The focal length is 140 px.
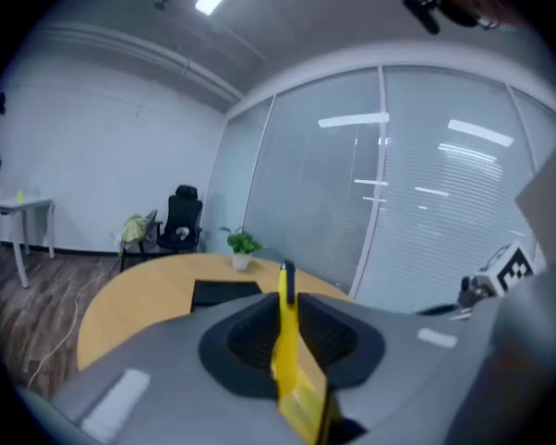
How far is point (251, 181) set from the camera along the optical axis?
4.463 ft

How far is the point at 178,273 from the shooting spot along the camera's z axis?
0.497m

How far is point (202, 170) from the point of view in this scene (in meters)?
2.097

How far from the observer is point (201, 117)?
1.853 m

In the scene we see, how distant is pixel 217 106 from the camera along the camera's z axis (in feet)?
6.449

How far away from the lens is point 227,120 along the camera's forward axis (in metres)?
1.978

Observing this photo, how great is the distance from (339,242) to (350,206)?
22.4 cm

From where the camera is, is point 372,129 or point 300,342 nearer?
point 300,342

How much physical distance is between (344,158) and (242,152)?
3.978ft

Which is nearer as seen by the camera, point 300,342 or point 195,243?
point 300,342

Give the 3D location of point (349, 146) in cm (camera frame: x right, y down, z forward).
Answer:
(45.8, -49.6, 77.2)

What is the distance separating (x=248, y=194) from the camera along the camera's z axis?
1.367 meters

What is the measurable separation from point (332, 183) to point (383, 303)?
0.776 meters

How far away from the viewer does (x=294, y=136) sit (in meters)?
1.070

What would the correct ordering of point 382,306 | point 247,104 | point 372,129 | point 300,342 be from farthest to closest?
point 247,104 → point 372,129 → point 382,306 → point 300,342

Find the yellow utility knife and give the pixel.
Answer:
(286, 349)

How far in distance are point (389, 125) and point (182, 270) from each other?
1363 millimetres

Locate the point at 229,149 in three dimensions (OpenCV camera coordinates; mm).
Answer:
(-690, -1038, 1792)
